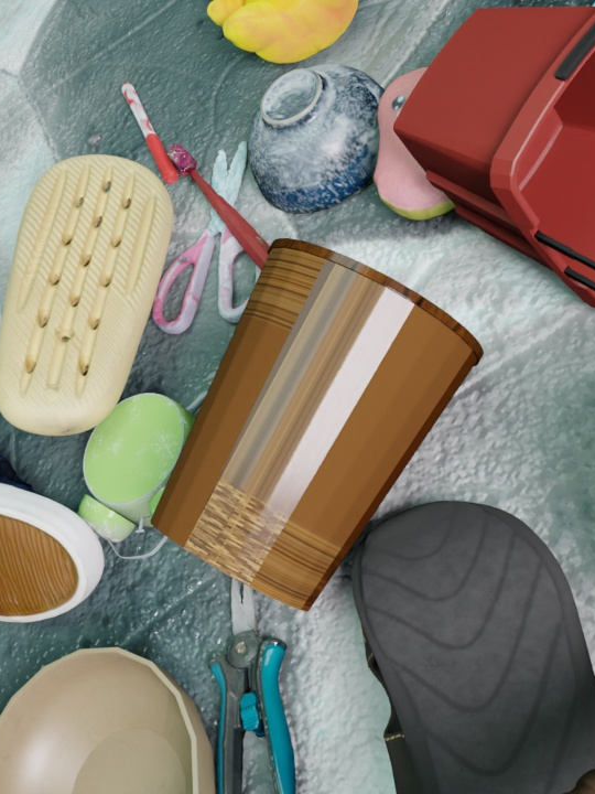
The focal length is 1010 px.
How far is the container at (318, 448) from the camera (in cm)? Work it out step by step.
Edge pixels: (389, 276), (236, 579)
Actual size across the view: about 18.7 cm
Apparent size = sqrt((389 - 236)^2 + (579 - 276)^2) = 339 px
Distance from the camera = focal length * actual size / apparent size = 1010 * 18.7 / 339 = 55.7 cm
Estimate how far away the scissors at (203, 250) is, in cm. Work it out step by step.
Edge pixels: (244, 143), (225, 320)
Actual size across the view: about 13.0 cm
Apparent size = sqrt((244 - 225)^2 + (320 - 143)^2) = 178 px
Distance from the camera = focal length * actual size / apparent size = 1010 * 13.0 / 178 = 73.8 cm
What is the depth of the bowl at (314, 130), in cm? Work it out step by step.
Edge pixels: (315, 65), (315, 211)
Actual size across the view: about 10.3 cm
Apparent size = 211 - 65 = 146 px
Distance from the camera = focal length * actual size / apparent size = 1010 * 10.3 / 146 = 71.3 cm
